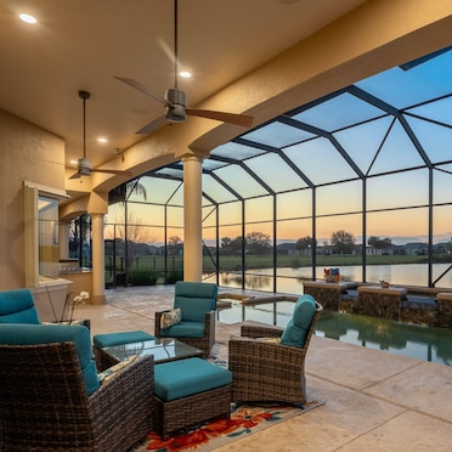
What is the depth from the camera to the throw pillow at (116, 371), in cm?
242.4
